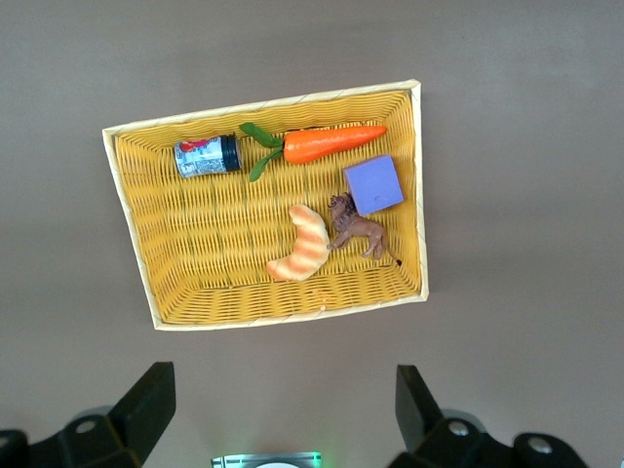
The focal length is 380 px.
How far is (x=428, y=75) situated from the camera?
19.87 inches

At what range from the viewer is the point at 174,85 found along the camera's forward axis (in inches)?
19.65

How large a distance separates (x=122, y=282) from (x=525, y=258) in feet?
2.020

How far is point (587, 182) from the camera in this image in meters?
0.547

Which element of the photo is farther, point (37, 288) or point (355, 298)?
point (37, 288)

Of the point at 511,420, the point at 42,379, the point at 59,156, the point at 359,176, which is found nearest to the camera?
the point at 359,176

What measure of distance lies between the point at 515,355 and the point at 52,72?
80.3 cm

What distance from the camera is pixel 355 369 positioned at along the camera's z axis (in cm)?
62.0

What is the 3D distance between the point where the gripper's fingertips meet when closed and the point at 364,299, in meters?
0.377

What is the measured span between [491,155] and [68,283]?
654 mm

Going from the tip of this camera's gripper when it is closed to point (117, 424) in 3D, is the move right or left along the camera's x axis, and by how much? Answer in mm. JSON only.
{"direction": "left", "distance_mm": 48}

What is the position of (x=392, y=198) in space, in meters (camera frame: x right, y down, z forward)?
(0.099, -0.047, 0.481)

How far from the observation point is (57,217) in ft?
1.778

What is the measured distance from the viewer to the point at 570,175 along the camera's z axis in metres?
0.544

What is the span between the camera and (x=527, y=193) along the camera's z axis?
54.9 centimetres

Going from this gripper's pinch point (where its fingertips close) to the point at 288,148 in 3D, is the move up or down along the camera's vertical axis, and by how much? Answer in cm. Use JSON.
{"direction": "up", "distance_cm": 17.2}

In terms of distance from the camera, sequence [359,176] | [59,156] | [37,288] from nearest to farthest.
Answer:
1. [359,176]
2. [59,156]
3. [37,288]

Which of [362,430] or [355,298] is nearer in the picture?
[355,298]

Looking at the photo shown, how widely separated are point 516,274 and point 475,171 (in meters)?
0.178

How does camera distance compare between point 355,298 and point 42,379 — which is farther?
point 42,379

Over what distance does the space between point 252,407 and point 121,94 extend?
52.1 centimetres

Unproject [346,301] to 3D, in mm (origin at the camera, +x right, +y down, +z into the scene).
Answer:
(45, 93, 532)

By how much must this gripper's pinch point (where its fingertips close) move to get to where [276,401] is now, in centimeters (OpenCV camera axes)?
(-5.3, 21.9, 46.9)

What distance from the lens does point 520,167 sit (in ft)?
1.770

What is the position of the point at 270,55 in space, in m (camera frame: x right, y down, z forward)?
(-0.058, -0.237, 0.493)

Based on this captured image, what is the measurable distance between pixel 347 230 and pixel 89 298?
1.343ft

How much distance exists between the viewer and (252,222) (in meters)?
0.549
